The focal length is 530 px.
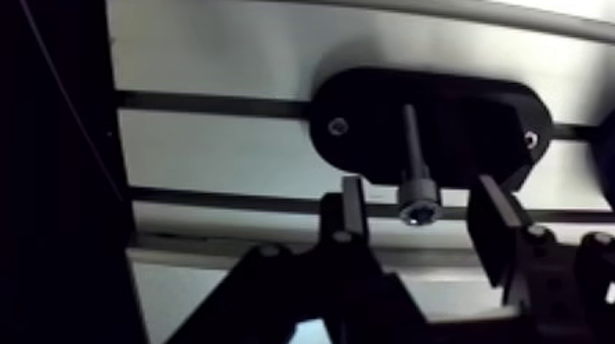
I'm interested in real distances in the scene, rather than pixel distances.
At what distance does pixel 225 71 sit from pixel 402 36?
7.0 cm

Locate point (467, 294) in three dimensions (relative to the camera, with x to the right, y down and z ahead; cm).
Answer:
(8.4, 6.6, 26.7)

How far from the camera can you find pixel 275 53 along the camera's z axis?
200mm

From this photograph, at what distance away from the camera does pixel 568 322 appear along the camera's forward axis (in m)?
0.092

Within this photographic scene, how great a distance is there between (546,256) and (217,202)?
0.527ft

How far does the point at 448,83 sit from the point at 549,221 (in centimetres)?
10.8

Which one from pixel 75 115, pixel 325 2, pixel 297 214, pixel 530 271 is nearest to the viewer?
pixel 530 271

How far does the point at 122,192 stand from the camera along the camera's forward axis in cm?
24.1

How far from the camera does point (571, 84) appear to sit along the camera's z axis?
0.207m

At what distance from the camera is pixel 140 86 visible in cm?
20.8

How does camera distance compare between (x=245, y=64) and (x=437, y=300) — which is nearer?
(x=245, y=64)

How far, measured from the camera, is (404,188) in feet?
0.581

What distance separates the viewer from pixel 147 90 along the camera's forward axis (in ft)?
0.711

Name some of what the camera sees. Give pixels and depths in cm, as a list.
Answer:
- black oval holder (489, 130): 20.4 cm
- slim bolt (415, 165): 18.1 cm

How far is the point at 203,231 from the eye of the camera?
0.254 m

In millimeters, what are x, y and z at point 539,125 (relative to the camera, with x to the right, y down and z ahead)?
(97, -19, 208)

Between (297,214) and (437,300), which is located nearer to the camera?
(297,214)

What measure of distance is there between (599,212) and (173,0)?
0.236 metres
